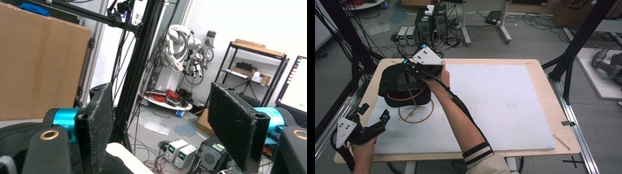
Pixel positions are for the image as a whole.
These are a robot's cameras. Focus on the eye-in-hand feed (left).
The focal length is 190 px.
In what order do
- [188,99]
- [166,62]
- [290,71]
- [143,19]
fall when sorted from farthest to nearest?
[188,99], [166,62], [290,71], [143,19]

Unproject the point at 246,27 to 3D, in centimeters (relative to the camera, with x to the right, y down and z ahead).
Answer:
(142.9, -91.5, 302.4)

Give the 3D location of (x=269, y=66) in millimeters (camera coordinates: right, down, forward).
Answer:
(1670, -298, 2853)

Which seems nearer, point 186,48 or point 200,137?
point 200,137

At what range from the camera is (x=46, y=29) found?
55.70 inches

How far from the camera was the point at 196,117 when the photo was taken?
10.213 feet

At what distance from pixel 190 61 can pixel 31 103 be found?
7.301ft

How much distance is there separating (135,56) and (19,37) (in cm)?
87.1

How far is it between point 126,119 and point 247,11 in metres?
2.72

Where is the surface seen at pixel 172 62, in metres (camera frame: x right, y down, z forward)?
(0.270, -0.345, 2.754)

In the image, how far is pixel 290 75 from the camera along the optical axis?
1417mm

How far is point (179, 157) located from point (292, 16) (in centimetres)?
245.6

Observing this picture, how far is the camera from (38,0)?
2.455 ft

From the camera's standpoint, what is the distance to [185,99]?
3.13 metres

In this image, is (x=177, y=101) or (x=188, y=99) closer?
(x=177, y=101)

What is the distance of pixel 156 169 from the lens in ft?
5.07

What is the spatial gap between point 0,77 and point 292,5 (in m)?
3.41

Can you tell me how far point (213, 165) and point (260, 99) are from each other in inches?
76.36

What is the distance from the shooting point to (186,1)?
11.641 ft

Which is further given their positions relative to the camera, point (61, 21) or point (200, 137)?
point (200, 137)

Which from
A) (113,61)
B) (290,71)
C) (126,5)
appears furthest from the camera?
(113,61)

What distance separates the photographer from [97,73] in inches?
69.98

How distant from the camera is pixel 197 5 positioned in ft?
11.67
